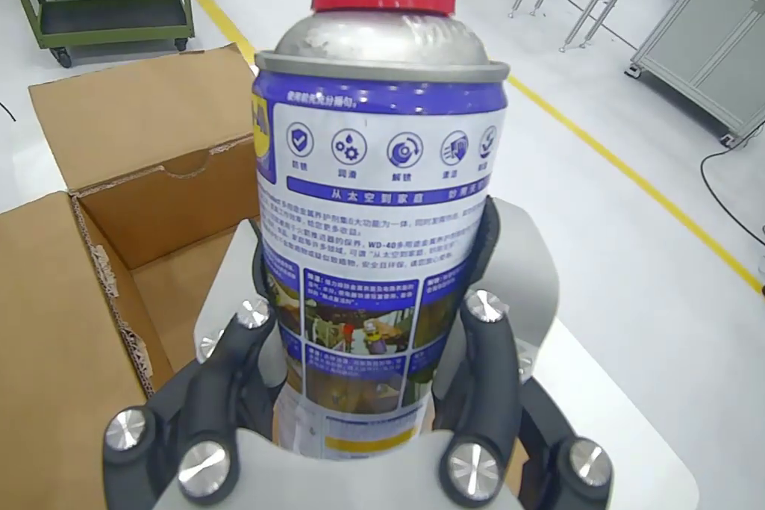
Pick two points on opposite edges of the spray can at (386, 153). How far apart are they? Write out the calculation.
Actual size ~ 5.6 cm
Edges: (254, 148), (494, 158)
Size in the image = sqrt((494 - 254)**2 + (158 - 148)**2) = 240 px
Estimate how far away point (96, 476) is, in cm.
21.1
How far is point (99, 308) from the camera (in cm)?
26.8
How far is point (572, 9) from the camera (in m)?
3.119
